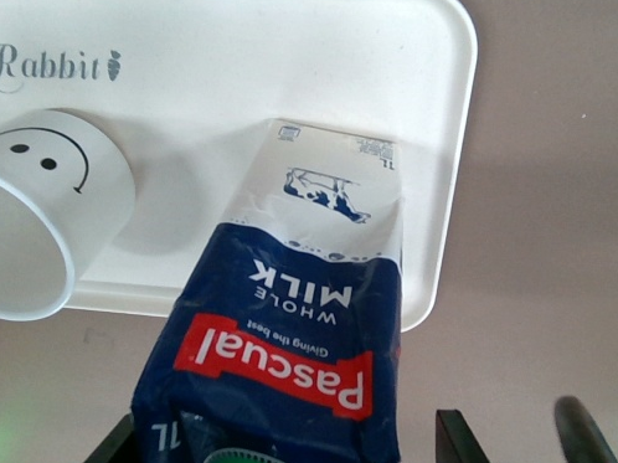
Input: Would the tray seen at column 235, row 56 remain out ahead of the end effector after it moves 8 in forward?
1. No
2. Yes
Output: 1.
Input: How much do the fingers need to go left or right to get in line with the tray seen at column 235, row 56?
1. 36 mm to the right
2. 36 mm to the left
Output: 2.
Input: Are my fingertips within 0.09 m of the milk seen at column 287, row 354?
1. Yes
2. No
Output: 1.
